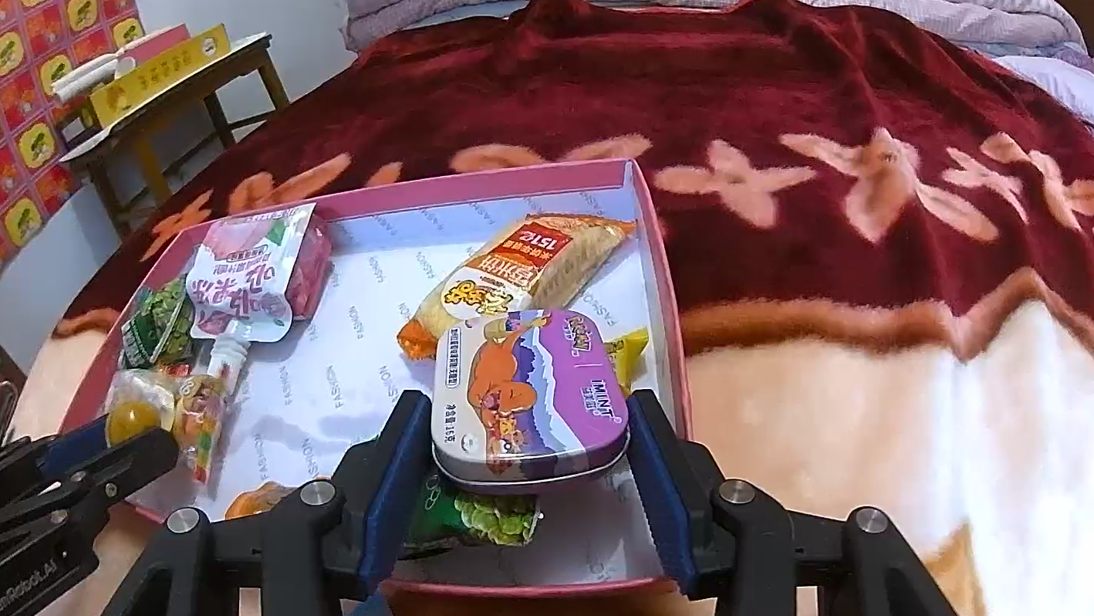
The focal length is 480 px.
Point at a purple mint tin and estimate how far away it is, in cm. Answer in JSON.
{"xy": [528, 407], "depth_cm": 10.9}
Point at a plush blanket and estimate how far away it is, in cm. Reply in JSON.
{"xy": [909, 271], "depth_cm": 16.8}
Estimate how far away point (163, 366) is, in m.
0.184
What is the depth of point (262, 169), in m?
0.392
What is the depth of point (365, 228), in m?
0.240
